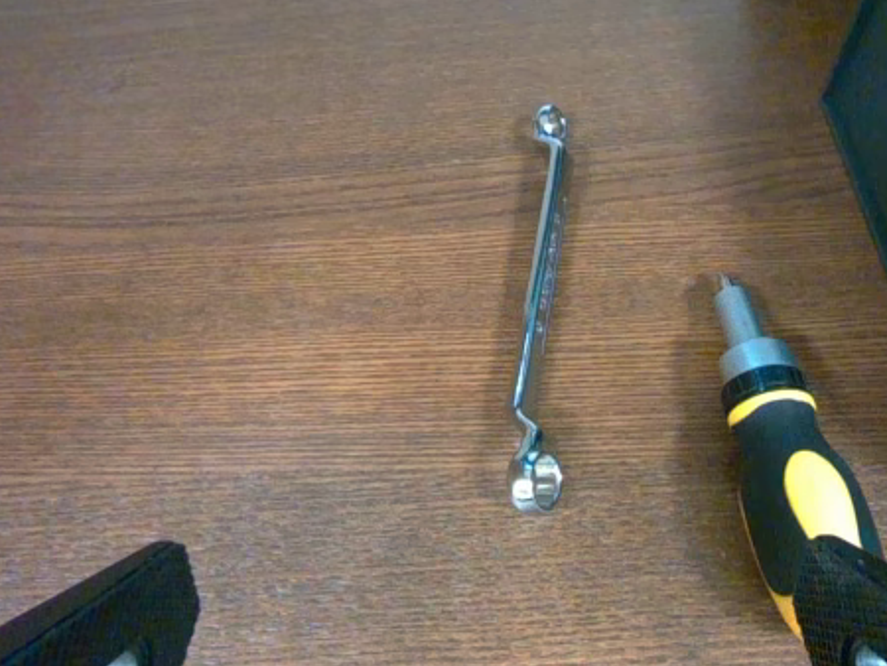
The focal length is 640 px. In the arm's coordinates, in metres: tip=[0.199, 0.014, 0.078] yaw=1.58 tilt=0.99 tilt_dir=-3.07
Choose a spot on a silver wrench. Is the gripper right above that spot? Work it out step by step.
Silver wrench: pixel (535, 477)
Spot straight below the gripper: (523, 642)
Offset right in the picture ≈ 0.003 m
Offset up in the picture ≈ 0.045 m
Picture right, in the arm's axes = (cos(yaw), sin(yaw)) = (cos(1.58), sin(1.58)) = (-0.009, 1.000)
Picture up, in the arm's axes = (-sin(yaw), cos(yaw)) = (-1.000, -0.009)
Move = offset right × picture right + offset up × picture up = 0.003 × (-0.009, 1.000) + 0.045 × (-1.000, -0.009) = (-0.045, 0.003) m
Target = tip + move = (0.199, 0.014) + (-0.045, 0.003) = (0.154, 0.017) m
Distance to move = √((-0.045)² + 0.003²) = 0.045 m
Lined up (within 0.02 m)? 0.045 ≥ 0.02, so no
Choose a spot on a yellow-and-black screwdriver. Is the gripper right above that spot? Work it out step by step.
Yellow-and-black screwdriver: pixel (803, 501)
Spot straight below the gripper: (523, 642)
Offset right in the picture ≈ 0.071 m
Offset up in the picture ≈ 0.028 m
Picture right, in the arm's axes = (cos(yaw), sin(yaw)) = (cos(1.58), sin(1.58)) = (-0.009, 1.000)
Picture up, in the arm's axes = (-sin(yaw), cos(yaw)) = (-1.000, -0.009)
Move = offset right × picture right + offset up × picture up = 0.071 × (-0.009, 1.000) + 0.028 × (-1.000, -0.009) = (-0.029, 0.071) m
Target = tip + move = (0.199, 0.014) + (-0.029, 0.071) = (0.170, 0.085) m
Distance to move = √((-0.029)² + 0.071²) = 0.077 m
Lined up (within 0.02 m)? 0.077 ≥ 0.02, so no
